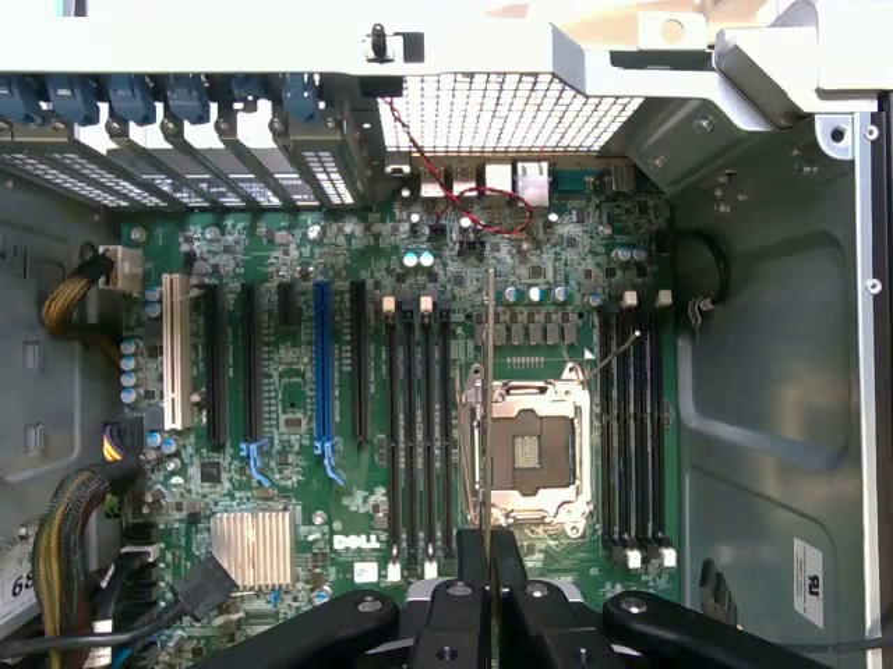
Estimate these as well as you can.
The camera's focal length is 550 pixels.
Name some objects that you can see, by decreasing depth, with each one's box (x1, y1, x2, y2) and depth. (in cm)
1. black RAM slot: [632, 314, 650, 545]; 32.7 cm
2. black RAM slot: [649, 315, 666, 544]; 32.7 cm
3. black RAM slot: [596, 312, 618, 549]; 32.6 cm
4. black RAM slot: [421, 314, 437, 552]; 32.2 cm
5. black RAM slot: [385, 315, 402, 555]; 32.2 cm
6. green computer motherboard: [123, 183, 680, 666]; 32.1 cm
7. black RAM slot: [350, 280, 370, 445]; 31.6 cm
8. black RAM slot: [204, 284, 229, 447]; 31.5 cm
9. black RAM slot: [438, 301, 453, 558]; 31.4 cm
10. blue expansion slot: [314, 282, 345, 485]; 31.3 cm
11. black RAM slot: [241, 284, 264, 442]; 31.2 cm
12. black RAM slot: [402, 298, 419, 566]; 30.6 cm
13. white expansion slot: [162, 275, 193, 429]; 30.4 cm
14. blue plastic latch: [230, 74, 264, 100]; 20.3 cm
15. blue plastic latch: [283, 74, 320, 123]; 19.8 cm
16. blue plastic latch: [166, 74, 211, 125]; 19.7 cm
17. blue plastic latch: [46, 74, 100, 125]; 19.6 cm
18. blue plastic latch: [107, 74, 156, 125]; 19.5 cm

